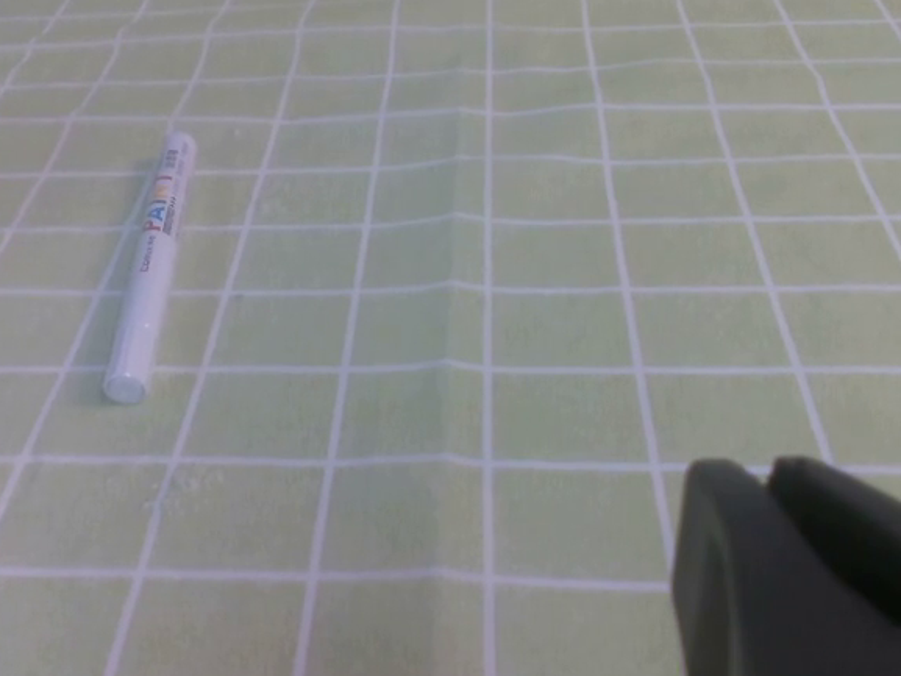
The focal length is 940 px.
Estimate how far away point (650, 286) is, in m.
0.329
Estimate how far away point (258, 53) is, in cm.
48.1
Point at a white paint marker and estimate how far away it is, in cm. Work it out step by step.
Location: (142, 311)
Opposite edges: (134, 264), (172, 273)
Size in the image = sqrt((172 - 134)^2 + (273 - 264)^2) = 39 px
Real size: about 1.3 cm
Distance = focal length * real size / size in the image = 940 * 1.3 / 39 = 31.3 cm
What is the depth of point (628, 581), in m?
0.246
